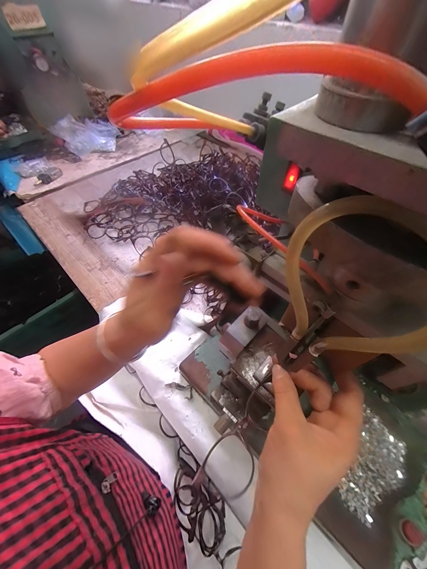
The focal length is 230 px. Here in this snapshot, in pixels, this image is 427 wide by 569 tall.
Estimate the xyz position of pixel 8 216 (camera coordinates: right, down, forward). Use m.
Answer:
(-0.809, -0.268, 0.894)

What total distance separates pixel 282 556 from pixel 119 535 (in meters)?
0.146

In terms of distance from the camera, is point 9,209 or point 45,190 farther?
point 9,209

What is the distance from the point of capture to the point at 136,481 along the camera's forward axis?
0.949 ft

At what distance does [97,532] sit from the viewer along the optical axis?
0.198 metres

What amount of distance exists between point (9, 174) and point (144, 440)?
944mm

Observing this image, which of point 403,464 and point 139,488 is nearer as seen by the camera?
point 139,488

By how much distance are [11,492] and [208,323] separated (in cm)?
34.8

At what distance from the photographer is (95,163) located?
82.1 cm

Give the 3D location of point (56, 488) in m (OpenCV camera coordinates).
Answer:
(-0.143, 0.186, 0.206)

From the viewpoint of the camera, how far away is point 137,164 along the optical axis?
85.2 centimetres

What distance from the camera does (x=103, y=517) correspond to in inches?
8.37

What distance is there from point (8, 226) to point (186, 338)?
0.952 meters

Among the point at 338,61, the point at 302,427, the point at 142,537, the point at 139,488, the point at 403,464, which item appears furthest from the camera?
the point at 403,464

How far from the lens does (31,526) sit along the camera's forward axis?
0.174 metres

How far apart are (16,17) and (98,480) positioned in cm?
91.6

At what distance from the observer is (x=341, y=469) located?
180mm

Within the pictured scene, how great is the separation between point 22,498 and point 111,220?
608 millimetres

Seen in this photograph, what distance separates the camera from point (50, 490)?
20.2cm

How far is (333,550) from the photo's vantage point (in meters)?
0.321

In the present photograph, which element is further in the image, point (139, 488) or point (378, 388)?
point (378, 388)

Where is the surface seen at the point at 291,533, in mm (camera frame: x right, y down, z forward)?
(60, 190, 173)

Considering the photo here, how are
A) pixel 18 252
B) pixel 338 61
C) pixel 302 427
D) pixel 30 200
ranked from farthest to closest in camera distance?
pixel 18 252 > pixel 30 200 > pixel 302 427 > pixel 338 61
